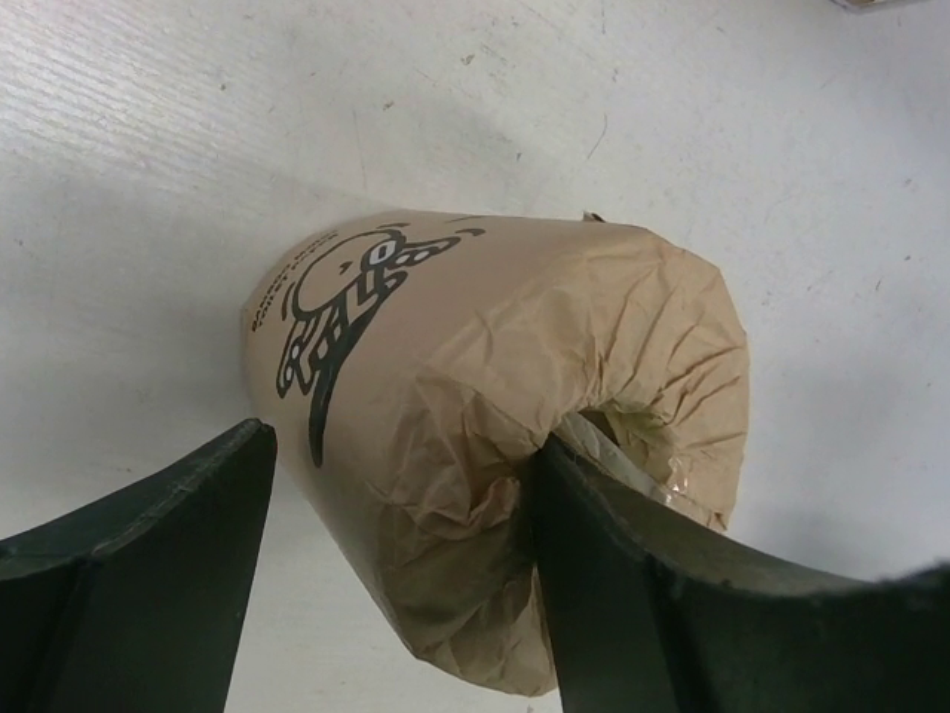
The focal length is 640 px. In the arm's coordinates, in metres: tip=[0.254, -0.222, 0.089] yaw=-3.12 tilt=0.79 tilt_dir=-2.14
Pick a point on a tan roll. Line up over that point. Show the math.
Tan roll: pixel (505, 401)
Going straight down, the gripper lands at: (395, 437)
Error right in the image ~ 0.002 m
Error up in the image ~ 0.019 m
Image right, in the arm's axes = (cos(yaw), sin(yaw)) = (cos(-3.12), sin(-3.12)) = (-1.000, -0.022)
Image up, in the arm's axes = (-sin(yaw), cos(yaw)) = (0.022, -1.000)
Move = error right * image right + error up * image up = 0.002 * (-1.000, -0.022) + 0.019 * (0.022, -1.000) = (-0.002, -0.019) m
New position = tip + move = (0.254, -0.222) + (-0.002, -0.019) = (0.252, -0.241) m
Length of the move = sqrt((-0.002)**2 + (-0.019)**2) = 0.019 m
Lined up before moving (within 0.02 m)? 0.019 < 0.02, so yes
